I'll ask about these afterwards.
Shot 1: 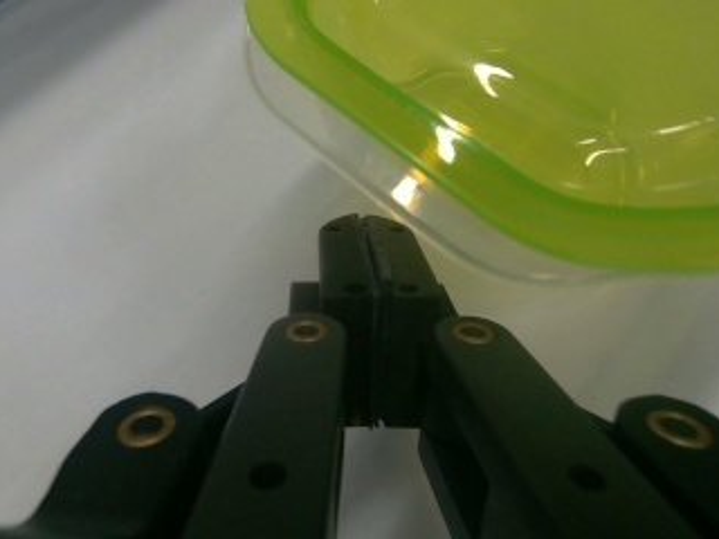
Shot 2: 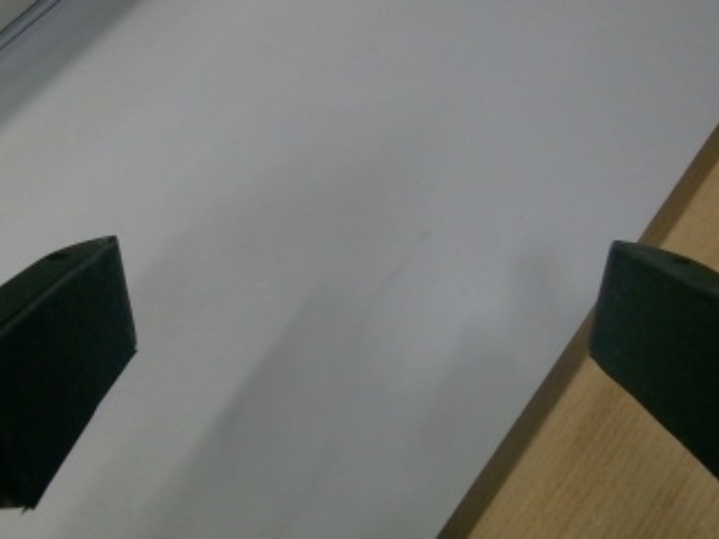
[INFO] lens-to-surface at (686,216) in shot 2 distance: 14.1 centimetres
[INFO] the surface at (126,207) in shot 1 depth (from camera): 12.6 centimetres
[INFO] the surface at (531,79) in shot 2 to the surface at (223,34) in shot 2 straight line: 11.5 centimetres
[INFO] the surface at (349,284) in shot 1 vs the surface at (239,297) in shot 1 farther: the surface at (239,297) in shot 1
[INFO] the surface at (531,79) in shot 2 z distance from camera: 15.5 centimetres
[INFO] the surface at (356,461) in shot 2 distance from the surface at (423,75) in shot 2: 12.1 centimetres
